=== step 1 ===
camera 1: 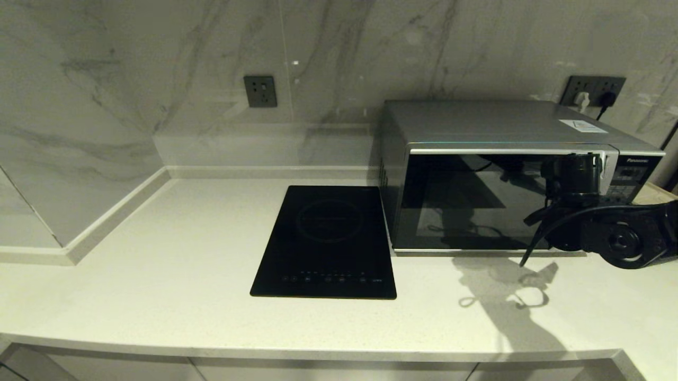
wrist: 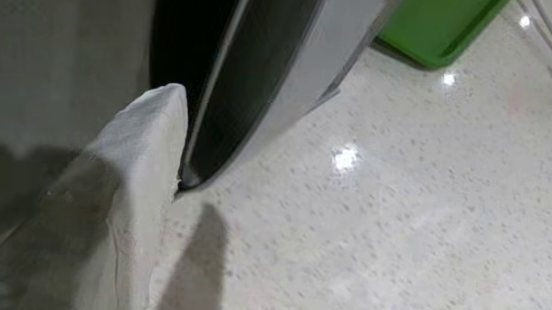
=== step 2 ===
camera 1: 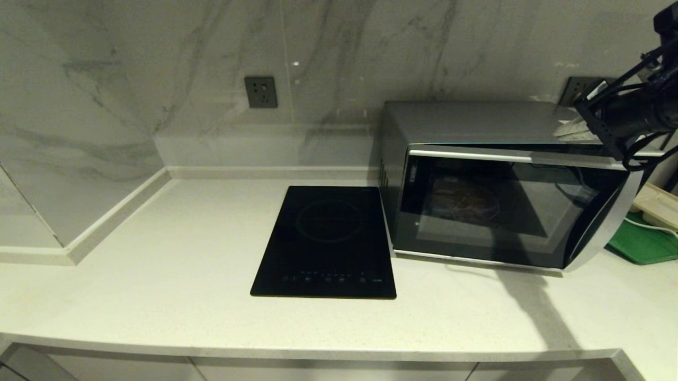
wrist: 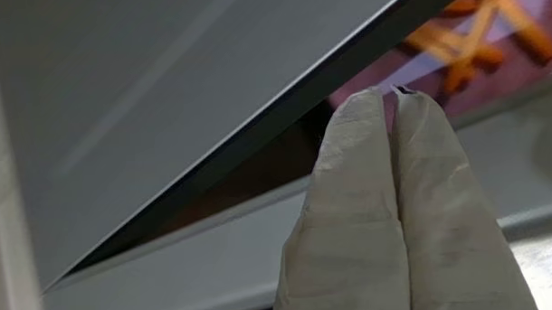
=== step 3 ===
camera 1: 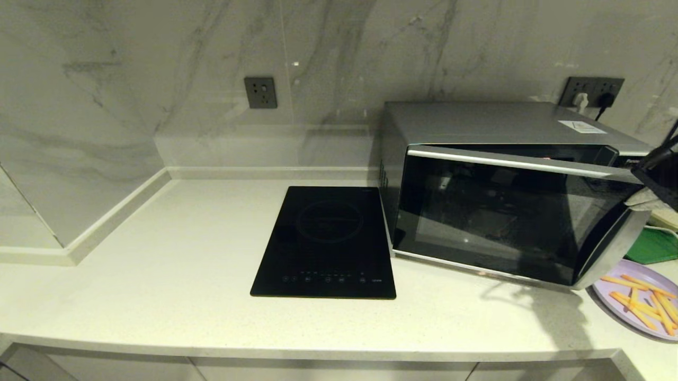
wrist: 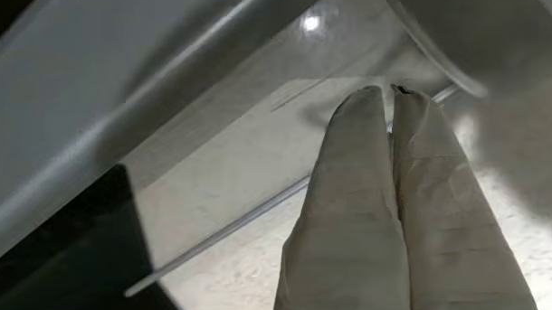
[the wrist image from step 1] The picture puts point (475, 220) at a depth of 35.3 cm.
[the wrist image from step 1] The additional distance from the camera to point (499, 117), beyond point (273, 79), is 23.9 cm.
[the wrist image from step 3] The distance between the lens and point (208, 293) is 46.1 cm.
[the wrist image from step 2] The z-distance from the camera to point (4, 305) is 106.9 cm.
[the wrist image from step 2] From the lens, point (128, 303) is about 23.0 cm away.
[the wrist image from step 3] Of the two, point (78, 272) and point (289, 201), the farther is point (78, 272).
